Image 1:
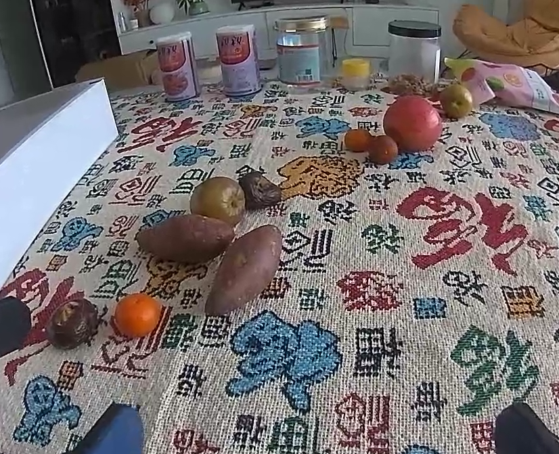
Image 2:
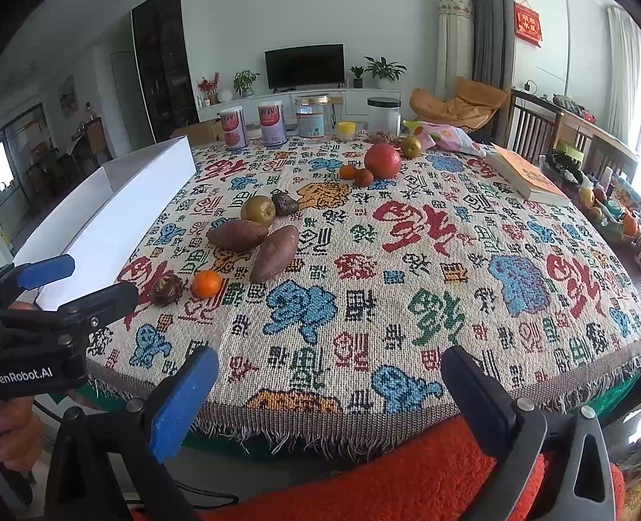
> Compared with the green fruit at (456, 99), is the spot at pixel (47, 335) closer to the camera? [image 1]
Yes
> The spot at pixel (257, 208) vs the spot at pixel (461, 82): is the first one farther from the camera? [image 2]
No
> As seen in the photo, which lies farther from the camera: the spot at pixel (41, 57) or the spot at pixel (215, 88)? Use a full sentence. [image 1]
Comparing the spot at pixel (41, 57) with the spot at pixel (215, 88), the object at greater depth is the spot at pixel (41, 57).
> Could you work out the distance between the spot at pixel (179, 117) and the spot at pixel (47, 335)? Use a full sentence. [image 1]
The distance from the spot at pixel (179, 117) to the spot at pixel (47, 335) is 0.431 meters.
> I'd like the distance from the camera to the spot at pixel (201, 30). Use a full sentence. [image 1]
Relative to the camera, the spot at pixel (201, 30) sits at a depth of 2.825 meters.
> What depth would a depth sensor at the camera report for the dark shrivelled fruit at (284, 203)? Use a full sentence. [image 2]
From where the picture was taken, the dark shrivelled fruit at (284, 203) is about 0.372 meters away.
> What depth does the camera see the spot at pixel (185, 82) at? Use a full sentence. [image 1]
The distance from the camera to the spot at pixel (185, 82) is 0.694 meters.
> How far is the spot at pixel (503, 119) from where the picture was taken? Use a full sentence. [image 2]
The range from the camera to the spot at pixel (503, 119) is 1.748 meters.
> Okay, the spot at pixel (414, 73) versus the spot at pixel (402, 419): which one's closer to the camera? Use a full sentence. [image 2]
Of the spot at pixel (414, 73) and the spot at pixel (402, 419), nearest the camera position is the spot at pixel (402, 419).
